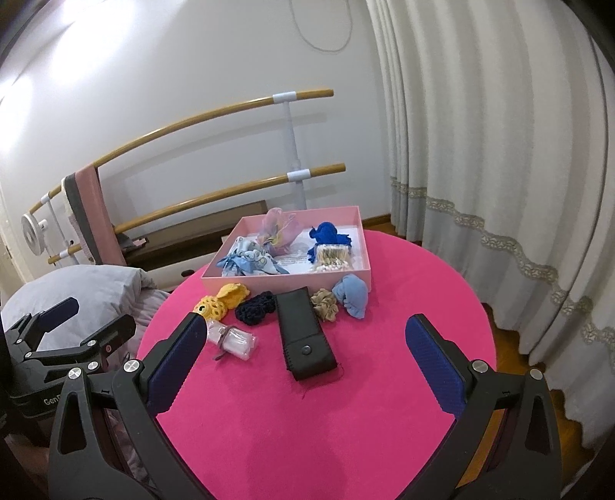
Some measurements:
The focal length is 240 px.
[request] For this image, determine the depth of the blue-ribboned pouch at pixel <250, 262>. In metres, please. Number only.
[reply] 0.387
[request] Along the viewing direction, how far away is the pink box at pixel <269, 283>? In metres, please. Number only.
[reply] 0.376
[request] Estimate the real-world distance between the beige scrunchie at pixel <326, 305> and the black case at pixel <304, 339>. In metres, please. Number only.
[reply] 0.067
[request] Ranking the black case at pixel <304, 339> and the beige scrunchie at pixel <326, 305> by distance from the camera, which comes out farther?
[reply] beige scrunchie
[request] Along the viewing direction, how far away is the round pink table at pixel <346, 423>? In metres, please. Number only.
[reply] 0.201
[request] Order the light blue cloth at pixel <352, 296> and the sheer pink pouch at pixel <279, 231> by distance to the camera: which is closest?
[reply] light blue cloth
